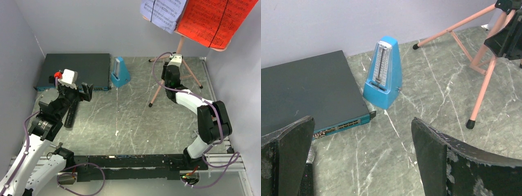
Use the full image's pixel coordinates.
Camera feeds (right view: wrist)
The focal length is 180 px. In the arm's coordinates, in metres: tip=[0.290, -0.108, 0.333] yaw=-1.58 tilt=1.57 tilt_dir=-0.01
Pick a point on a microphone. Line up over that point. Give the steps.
Microphone: pixel (309, 171)
Where the gripper would land: (366, 195)
Gap right in the picture ≈ -0.130 m
Gap up in the picture ≈ 0.042 m
Picture right, in the arm's axes = (cos(yaw), sin(yaw)) = (cos(-1.58), sin(-1.58)) = (-0.009, -1.000)
Picture up, in the arm's axes = (-sin(yaw), cos(yaw)) = (1.000, -0.009)
Move = gap right × picture right + gap up × picture up = -0.130 × (-0.009, -1.000) + 0.042 × (1.000, -0.009) = (0.043, 0.130) m
Target = tip + move = (0.290, -0.108) + (0.043, 0.130) = (0.333, 0.022) m
Length of the move = √(0.043² + 0.130²) = 0.137 m
Lined up already (within 0.02 m)? 0.137 ≥ 0.02, so no
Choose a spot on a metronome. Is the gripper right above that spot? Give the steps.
Metronome: pixel (384, 69)
Where the gripper would land: (366, 195)
Gap right in the picture ≈ 0.044 m
Gap up in the picture ≈ 0.266 m
Picture right, in the arm's axes = (cos(yaw), sin(yaw)) = (cos(-1.58), sin(-1.58)) = (-0.009, -1.000)
Picture up, in the arm's axes = (-sin(yaw), cos(yaw)) = (1.000, -0.009)
Move = gap right × picture right + gap up × picture up = 0.044 × (-0.009, -1.000) + 0.266 × (1.000, -0.009) = (0.266, -0.046) m
Target = tip + move = (0.290, -0.108) + (0.266, -0.046) = (0.556, -0.154) m
Length of the move = √(0.266² + (-0.046)²) = 0.270 m
Lined up (within 0.02 m)? 0.270 ≥ 0.02, so no
